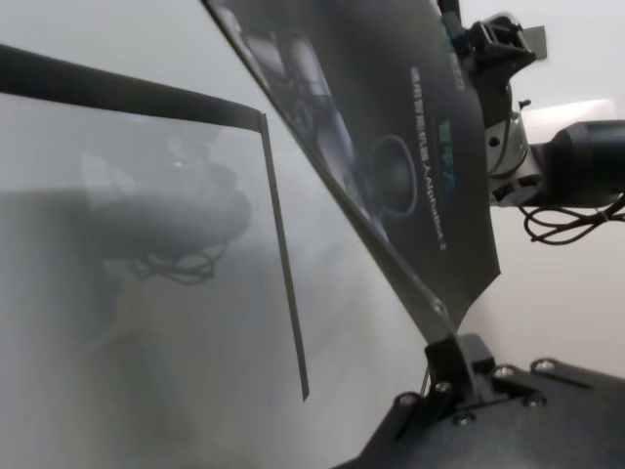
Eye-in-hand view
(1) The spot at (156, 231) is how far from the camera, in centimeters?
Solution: About 29.5 centimeters
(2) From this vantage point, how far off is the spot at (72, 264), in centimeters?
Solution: About 24.0 centimeters
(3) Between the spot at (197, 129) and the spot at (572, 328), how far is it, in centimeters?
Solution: About 117.4 centimeters
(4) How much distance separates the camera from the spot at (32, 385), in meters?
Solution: About 0.216 meters
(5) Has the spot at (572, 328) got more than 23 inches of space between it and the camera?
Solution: Yes
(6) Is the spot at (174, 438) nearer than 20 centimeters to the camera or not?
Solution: No
